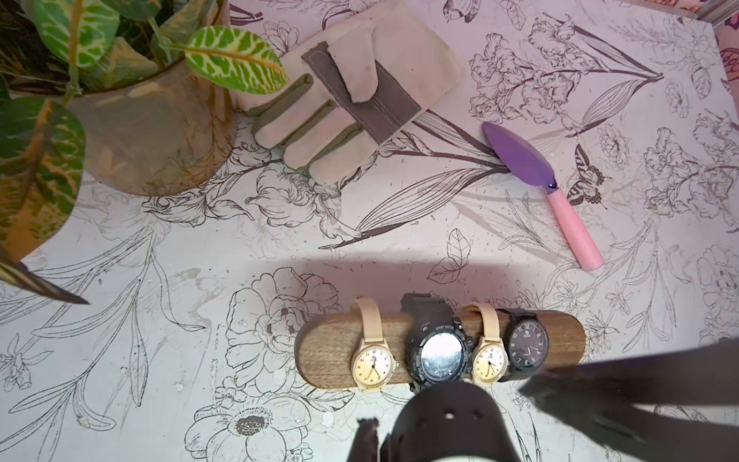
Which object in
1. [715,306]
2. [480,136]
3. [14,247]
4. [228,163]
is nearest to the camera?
[14,247]

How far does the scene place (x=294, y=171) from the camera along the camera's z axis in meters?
0.374

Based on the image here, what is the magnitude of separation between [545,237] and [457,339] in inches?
9.14

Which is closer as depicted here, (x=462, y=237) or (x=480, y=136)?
(x=462, y=237)

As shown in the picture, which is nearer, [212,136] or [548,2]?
[212,136]

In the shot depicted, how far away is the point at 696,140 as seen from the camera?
1.794 feet

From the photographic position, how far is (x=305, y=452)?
0.317m

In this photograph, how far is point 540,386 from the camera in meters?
0.092

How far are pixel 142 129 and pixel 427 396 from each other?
0.773ft

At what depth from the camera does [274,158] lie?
37.3 cm

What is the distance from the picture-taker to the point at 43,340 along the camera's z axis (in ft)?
0.963

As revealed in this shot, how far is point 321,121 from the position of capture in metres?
0.381

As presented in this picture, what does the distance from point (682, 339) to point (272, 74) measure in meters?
0.572

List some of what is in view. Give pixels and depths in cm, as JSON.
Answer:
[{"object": "black watch", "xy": [441, 355], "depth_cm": 26.5}]

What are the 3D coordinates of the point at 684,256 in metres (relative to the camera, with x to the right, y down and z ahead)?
(0.448, 0.034, 0.483)

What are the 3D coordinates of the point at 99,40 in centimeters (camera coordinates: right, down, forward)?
(-10.9, -7.2, 15.5)

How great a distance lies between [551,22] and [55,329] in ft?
2.198

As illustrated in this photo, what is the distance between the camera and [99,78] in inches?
7.32
